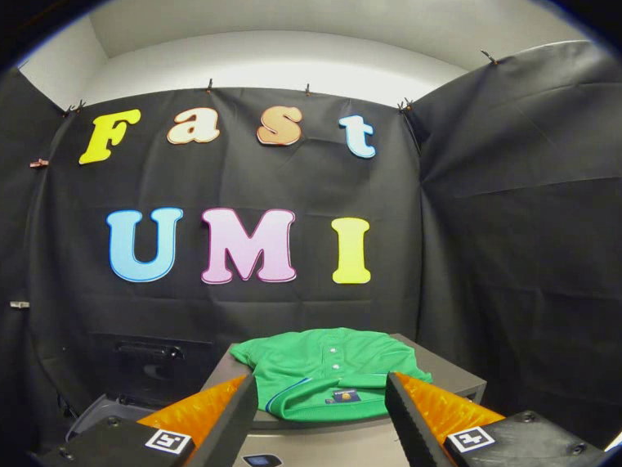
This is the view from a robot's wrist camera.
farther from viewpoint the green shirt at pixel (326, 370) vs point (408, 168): point (408, 168)
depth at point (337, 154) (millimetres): 1178
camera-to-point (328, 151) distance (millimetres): 1171
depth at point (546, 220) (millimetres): 580
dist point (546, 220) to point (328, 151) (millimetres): 932
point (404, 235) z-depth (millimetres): 1120
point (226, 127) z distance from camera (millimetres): 1081
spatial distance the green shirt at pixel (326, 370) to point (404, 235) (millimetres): 897
